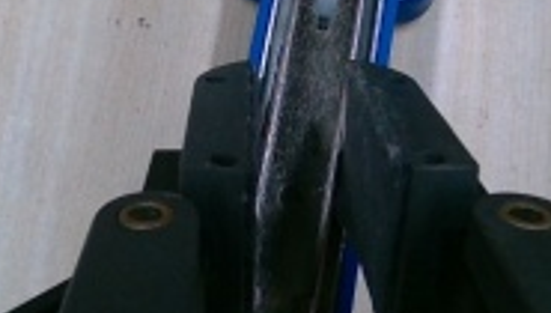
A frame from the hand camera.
sensor-to-point at (93, 76) distance (centimetres):
14.7
farther from camera (the point at (69, 144) vs the point at (540, 251)):
point at (69, 144)
distance from camera to the point at (123, 10) (centimetres):
15.1
the point at (201, 153) depth (from camera) (centimetres):
8.0
